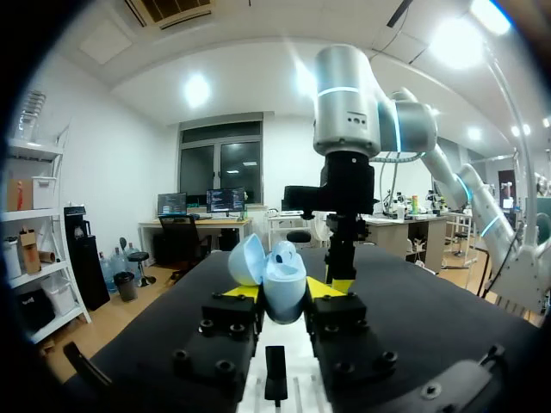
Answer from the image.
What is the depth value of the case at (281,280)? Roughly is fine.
92 millimeters

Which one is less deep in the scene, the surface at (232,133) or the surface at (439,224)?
The surface at (439,224)

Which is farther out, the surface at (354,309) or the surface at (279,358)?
The surface at (279,358)

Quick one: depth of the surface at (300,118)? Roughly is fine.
2770 millimeters

